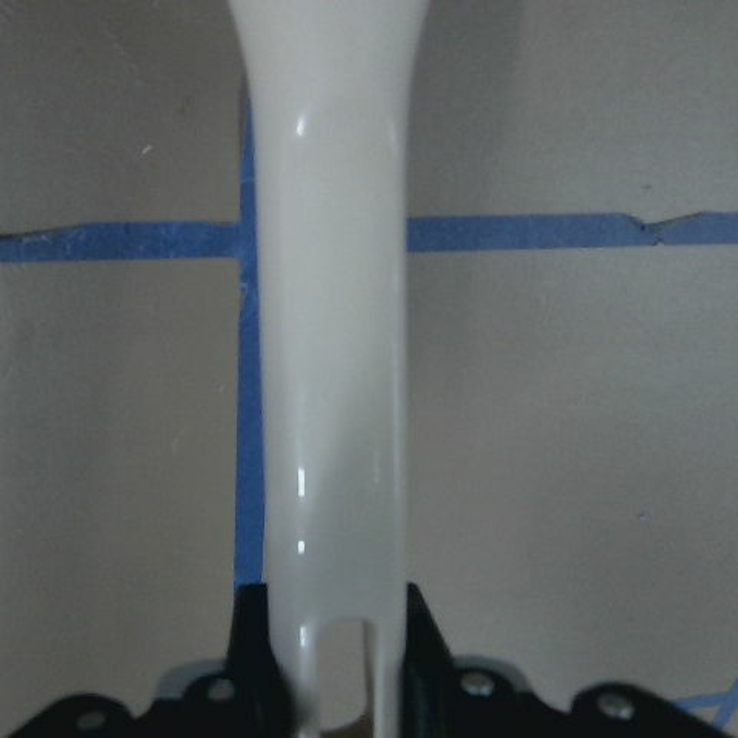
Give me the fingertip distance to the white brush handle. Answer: 11.7 centimetres
